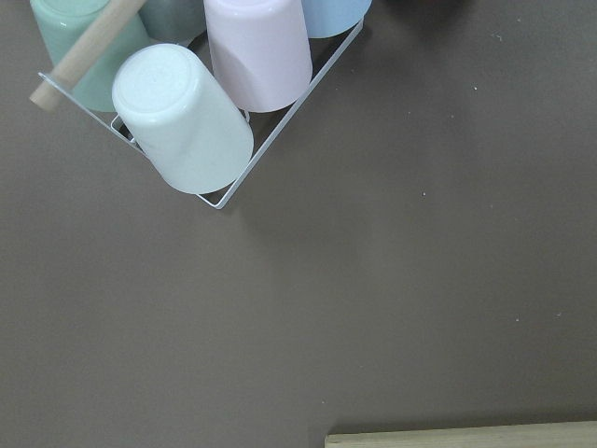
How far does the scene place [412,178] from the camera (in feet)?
1.289

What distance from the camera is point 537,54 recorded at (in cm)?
40.1

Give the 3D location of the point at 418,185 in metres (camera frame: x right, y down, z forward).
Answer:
(0.108, -0.037, 0.392)

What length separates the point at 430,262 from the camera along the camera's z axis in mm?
382

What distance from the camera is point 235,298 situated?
0.388 meters

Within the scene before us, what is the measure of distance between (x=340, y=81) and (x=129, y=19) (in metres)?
0.211

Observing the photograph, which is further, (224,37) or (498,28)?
(498,28)

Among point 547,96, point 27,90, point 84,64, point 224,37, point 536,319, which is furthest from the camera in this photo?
point 27,90

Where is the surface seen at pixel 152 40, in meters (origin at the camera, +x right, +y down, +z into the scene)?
(-0.108, -0.138, 0.321)

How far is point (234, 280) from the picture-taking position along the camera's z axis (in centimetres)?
39.1

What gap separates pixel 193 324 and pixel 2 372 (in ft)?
0.595

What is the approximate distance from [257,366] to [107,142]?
253mm

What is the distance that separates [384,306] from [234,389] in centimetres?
14.9

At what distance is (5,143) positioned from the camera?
1.384 feet

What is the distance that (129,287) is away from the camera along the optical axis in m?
0.395

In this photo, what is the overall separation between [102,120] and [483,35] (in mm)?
358

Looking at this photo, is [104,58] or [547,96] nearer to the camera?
[104,58]

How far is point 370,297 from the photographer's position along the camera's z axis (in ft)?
1.251

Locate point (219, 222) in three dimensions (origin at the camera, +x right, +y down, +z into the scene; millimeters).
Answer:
(-73, -4, 399)

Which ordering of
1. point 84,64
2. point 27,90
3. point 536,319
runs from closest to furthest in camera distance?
point 84,64 < point 536,319 < point 27,90

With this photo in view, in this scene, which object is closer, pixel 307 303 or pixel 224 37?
pixel 224 37

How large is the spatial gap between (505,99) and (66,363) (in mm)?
465

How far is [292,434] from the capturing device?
370 millimetres
